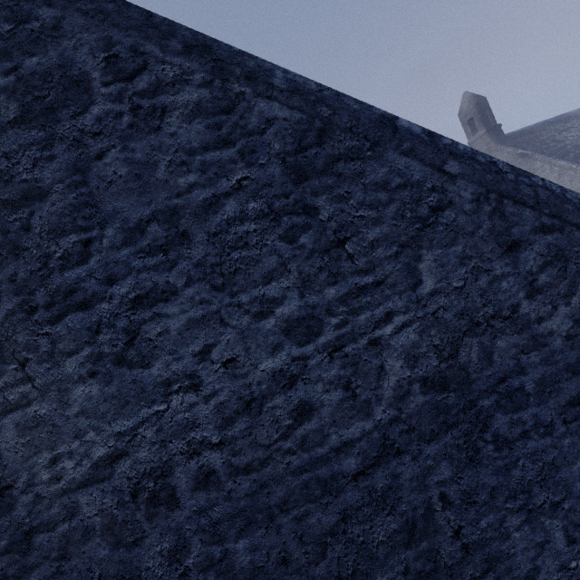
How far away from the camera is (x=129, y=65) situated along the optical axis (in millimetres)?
1704

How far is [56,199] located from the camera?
1.63 meters

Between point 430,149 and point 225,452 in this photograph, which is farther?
point 430,149

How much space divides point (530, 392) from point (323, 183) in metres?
1.83

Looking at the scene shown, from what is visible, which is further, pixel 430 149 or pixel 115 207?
pixel 430 149

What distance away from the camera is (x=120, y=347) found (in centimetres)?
162

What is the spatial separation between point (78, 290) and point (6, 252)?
0.43m

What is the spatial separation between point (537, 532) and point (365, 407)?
1.33 m

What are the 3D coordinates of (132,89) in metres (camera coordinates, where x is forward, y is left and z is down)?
(1.70, 0.92, -1.18)

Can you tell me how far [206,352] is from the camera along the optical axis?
1.65 meters

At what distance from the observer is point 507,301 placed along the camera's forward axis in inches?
71.8

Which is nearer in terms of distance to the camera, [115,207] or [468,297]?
[115,207]

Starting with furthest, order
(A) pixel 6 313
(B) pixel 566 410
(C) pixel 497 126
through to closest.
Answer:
(C) pixel 497 126
(B) pixel 566 410
(A) pixel 6 313

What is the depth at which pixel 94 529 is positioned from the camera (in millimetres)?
1568

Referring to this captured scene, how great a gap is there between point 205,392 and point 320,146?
63.4 inches

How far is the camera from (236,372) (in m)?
1.66

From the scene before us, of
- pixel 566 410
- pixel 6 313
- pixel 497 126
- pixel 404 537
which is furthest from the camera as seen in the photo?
pixel 497 126

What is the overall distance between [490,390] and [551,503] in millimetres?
796

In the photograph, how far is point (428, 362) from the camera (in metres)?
1.76

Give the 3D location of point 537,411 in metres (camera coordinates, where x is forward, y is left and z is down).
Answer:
(1.81, -1.55, 0.76)

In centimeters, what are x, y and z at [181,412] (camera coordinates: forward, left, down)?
(163, 61, 69)

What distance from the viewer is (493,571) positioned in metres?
1.74

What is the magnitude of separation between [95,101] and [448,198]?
2.18 m
